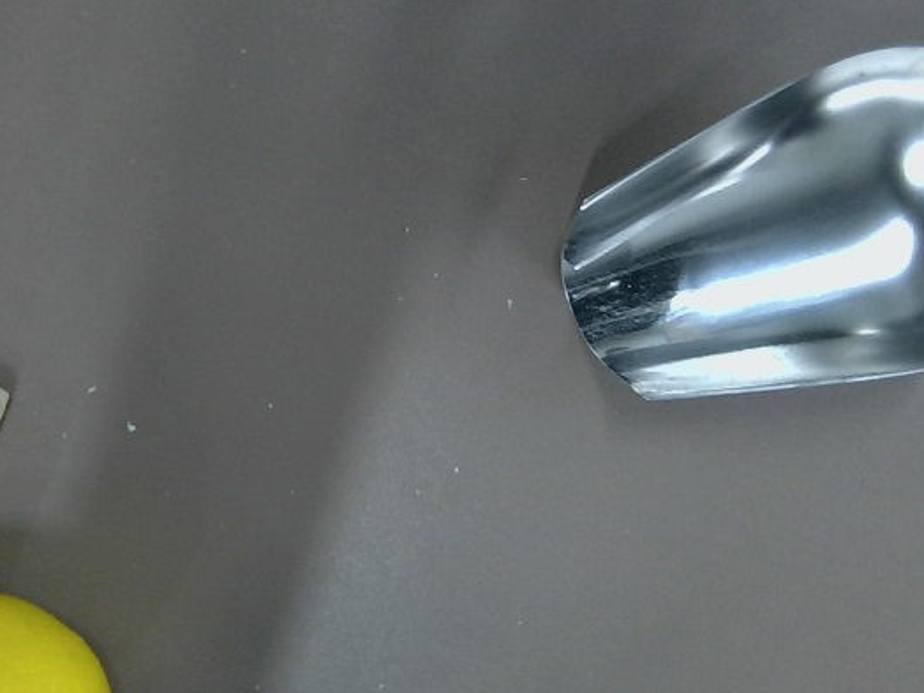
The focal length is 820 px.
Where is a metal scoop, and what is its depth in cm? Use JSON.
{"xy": [801, 275], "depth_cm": 26.4}
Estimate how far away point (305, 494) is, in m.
0.296
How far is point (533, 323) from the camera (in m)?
0.286
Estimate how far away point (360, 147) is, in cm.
28.3
